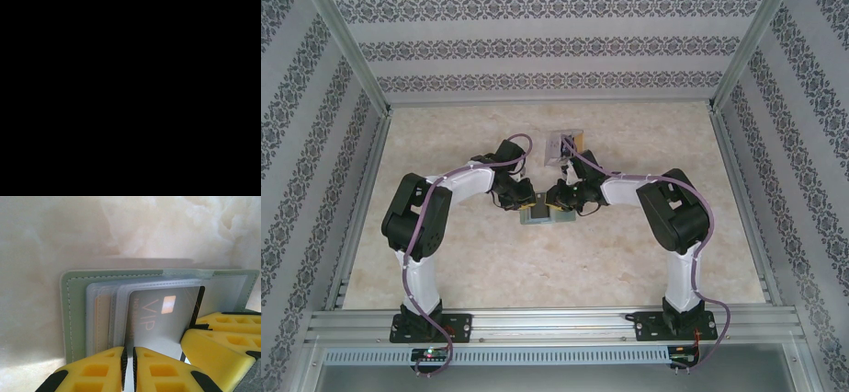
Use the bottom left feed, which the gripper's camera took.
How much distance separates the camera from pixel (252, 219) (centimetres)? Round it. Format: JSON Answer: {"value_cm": 12}
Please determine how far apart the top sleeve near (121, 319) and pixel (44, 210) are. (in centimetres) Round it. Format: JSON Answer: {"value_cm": 6}
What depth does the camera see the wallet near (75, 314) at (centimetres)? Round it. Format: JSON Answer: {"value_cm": 8}
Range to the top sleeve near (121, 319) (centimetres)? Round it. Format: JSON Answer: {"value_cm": 9}
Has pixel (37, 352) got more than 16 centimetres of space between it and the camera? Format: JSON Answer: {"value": false}
